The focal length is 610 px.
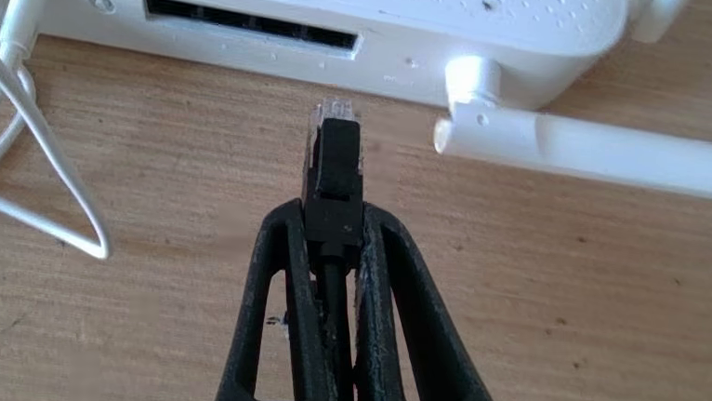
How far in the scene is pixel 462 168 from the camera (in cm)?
18.3

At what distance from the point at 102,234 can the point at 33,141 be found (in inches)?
1.91

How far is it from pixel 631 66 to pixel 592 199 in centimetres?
5.0

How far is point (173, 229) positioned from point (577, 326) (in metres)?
0.11

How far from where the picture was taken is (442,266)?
171 millimetres

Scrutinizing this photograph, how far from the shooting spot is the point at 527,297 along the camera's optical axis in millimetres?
172

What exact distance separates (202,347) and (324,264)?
56mm

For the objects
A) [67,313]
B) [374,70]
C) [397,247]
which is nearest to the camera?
[397,247]

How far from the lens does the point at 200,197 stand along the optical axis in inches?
6.49

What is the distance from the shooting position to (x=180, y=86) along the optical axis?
17.6 centimetres

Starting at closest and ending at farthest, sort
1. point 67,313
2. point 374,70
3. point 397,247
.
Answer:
point 397,247
point 67,313
point 374,70

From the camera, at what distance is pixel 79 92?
16.9cm

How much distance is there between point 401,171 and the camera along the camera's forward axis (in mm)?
179

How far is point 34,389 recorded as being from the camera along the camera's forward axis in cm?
13.9

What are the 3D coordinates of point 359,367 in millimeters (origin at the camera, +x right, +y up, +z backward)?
(0, -25, -92)

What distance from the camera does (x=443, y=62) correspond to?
16.6 cm

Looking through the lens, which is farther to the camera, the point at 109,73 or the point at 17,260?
the point at 109,73

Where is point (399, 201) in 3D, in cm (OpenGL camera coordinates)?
(1.1, -0.1, -17.5)

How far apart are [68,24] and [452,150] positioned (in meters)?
0.11

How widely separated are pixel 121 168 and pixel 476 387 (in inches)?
4.66

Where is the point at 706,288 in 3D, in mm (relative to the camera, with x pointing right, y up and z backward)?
(98, -25, -183)

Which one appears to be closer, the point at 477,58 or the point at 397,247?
the point at 397,247
